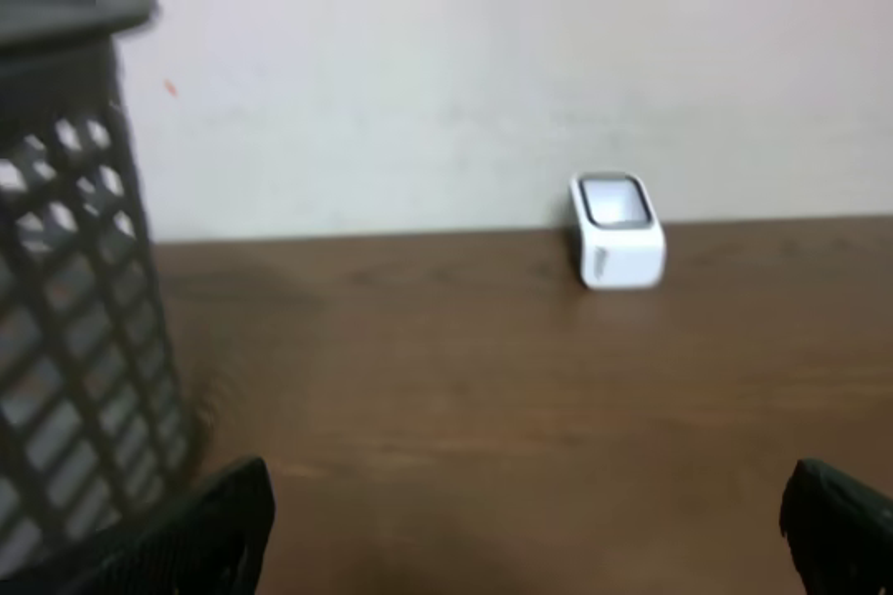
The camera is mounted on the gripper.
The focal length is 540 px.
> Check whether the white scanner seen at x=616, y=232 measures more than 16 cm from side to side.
No
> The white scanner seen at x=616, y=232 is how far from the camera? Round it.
Roughly 54 cm from the viewpoint.
